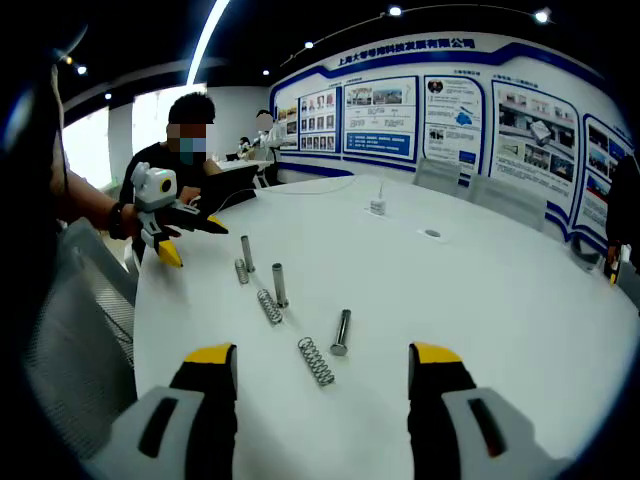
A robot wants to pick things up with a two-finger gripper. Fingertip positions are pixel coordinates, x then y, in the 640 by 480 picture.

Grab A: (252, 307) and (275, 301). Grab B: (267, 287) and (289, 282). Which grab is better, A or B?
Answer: B

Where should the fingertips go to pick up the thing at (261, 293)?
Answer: [[266, 282], [292, 294]]

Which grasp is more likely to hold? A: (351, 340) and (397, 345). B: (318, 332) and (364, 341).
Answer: B

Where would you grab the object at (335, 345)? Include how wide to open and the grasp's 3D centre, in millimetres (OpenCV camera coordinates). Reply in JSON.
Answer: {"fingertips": [[328, 330], [357, 335]], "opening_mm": 32, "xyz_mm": [20, 93, 212]}

